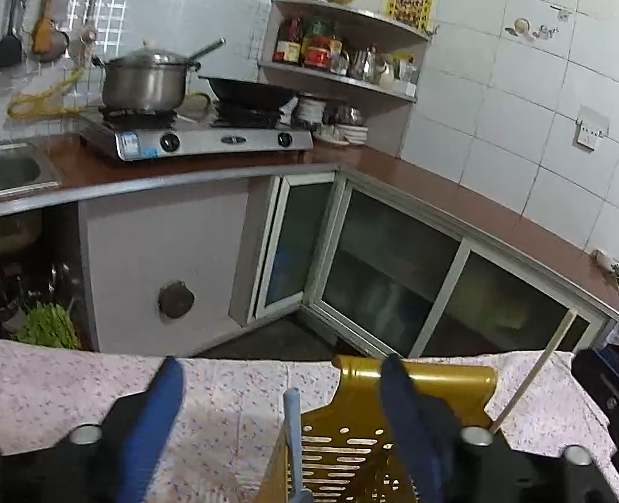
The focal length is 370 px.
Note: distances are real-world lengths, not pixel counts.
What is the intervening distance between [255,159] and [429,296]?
73.7cm

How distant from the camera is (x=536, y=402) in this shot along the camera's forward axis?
1.380 ft

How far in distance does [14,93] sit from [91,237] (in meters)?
0.610

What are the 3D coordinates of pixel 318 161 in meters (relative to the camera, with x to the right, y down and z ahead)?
(0.036, -0.319, 1.299)

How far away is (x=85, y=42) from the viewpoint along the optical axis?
2.983ft

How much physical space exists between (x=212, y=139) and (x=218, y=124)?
0.117 m

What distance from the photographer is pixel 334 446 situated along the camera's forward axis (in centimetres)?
20.8

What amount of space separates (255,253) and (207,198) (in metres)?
0.292

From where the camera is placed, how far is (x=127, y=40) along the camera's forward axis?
1.067 metres

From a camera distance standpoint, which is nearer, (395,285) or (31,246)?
(31,246)

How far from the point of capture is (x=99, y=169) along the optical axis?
0.786 metres

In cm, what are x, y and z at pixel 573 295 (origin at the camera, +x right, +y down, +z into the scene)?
(77.0, 11.5, 88.8)

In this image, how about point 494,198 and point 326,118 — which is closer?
point 494,198

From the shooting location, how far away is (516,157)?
1438 mm

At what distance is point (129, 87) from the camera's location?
85.1 centimetres

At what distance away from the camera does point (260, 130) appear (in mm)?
1123

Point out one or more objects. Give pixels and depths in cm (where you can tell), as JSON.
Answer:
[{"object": "pot", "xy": [144, 83], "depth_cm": 85.9}, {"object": "chopstick", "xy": [532, 374], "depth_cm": 19.6}, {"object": "light blue spoon", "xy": [295, 465], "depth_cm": 16.0}, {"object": "L-shaped counter", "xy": [432, 186]}]

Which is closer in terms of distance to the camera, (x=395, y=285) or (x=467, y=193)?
(x=395, y=285)
